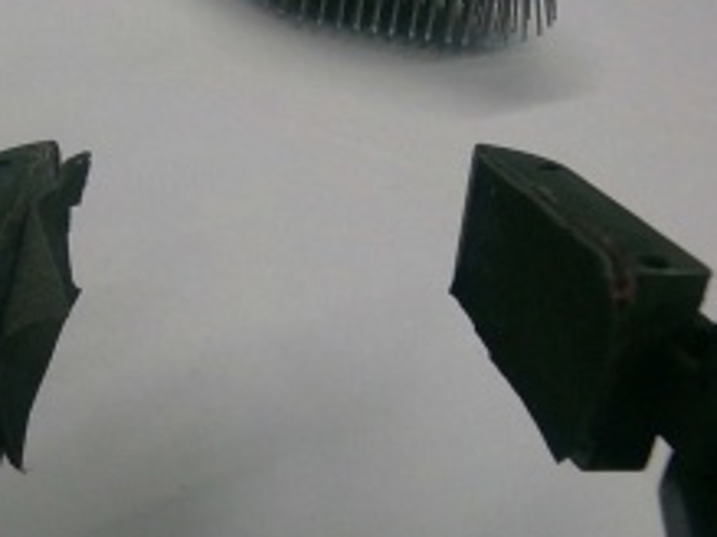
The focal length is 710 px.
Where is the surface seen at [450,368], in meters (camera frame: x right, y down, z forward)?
(0.020, 0.022, 0.167)

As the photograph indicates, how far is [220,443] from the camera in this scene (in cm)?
13.8

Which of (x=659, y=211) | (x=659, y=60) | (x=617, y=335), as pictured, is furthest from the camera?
(x=659, y=60)

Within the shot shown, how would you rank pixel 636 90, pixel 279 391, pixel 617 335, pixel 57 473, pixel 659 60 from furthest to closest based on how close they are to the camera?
1. pixel 659 60
2. pixel 636 90
3. pixel 279 391
4. pixel 57 473
5. pixel 617 335

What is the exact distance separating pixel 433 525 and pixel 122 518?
5.8 cm

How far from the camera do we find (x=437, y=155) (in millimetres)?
219

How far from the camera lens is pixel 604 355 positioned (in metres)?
0.086

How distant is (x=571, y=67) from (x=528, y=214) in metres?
0.200

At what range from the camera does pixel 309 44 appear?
0.242 metres

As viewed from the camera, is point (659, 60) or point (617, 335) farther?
point (659, 60)

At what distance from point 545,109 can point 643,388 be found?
0.180m

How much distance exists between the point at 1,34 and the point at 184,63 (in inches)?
2.28

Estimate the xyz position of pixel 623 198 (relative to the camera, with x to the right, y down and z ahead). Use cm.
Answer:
(7.8, -2.1, 22.9)

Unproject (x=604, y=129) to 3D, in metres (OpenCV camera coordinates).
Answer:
(0.080, -0.047, 0.253)

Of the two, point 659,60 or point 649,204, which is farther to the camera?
point 659,60

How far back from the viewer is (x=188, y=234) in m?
0.171

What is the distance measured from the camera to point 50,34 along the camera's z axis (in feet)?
0.683

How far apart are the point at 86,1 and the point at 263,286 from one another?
13.2cm

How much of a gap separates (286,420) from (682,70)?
0.759ft

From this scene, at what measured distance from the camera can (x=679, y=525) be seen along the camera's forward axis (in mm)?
82

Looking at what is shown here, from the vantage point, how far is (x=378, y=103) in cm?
23.0

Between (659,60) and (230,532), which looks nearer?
(230,532)

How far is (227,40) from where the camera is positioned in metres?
0.232
